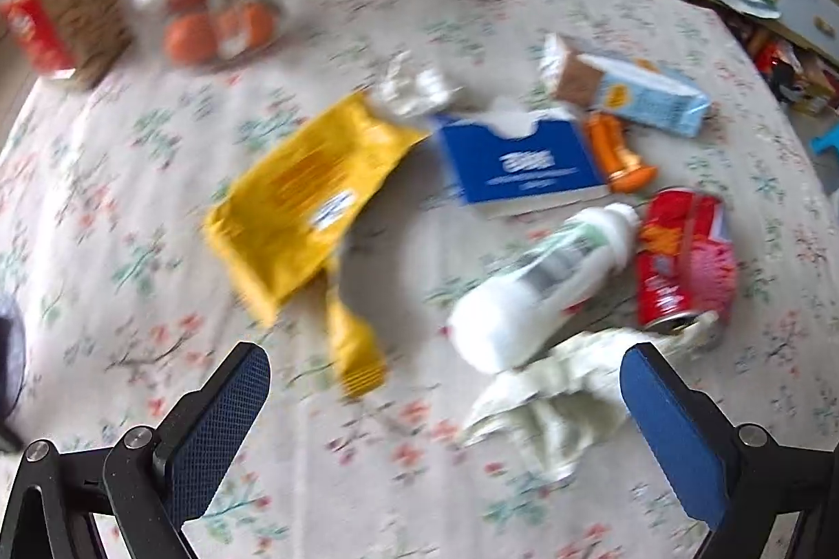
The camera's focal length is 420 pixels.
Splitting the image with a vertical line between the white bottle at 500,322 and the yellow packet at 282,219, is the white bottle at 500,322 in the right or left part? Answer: Right
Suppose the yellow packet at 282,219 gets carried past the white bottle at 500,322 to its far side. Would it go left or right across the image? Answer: Right
